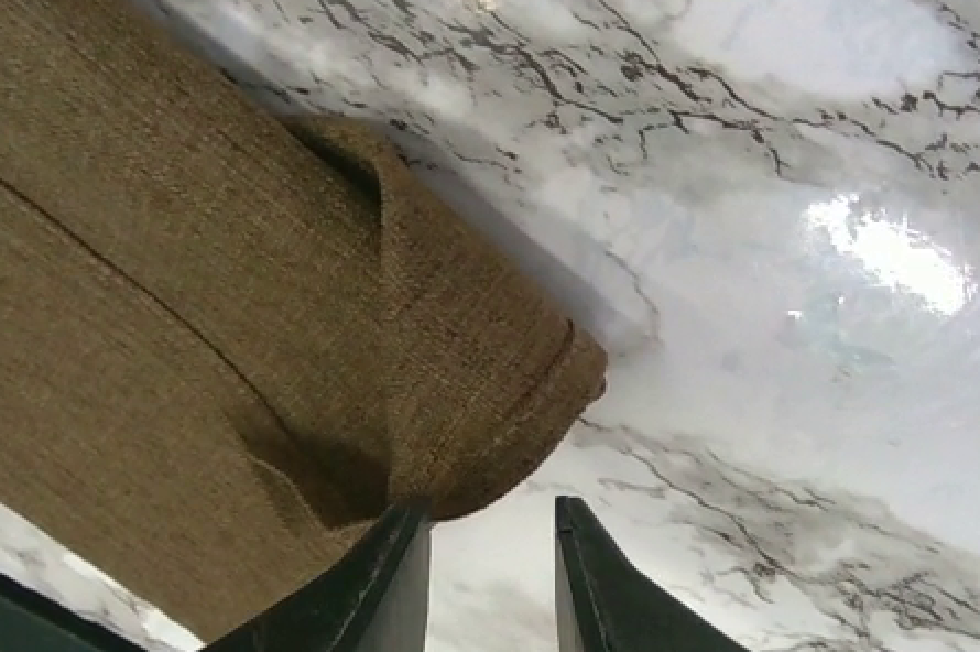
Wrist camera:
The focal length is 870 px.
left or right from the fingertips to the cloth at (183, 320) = left
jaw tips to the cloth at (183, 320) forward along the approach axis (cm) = 5
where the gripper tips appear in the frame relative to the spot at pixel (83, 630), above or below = above
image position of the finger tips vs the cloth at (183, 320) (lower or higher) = lower
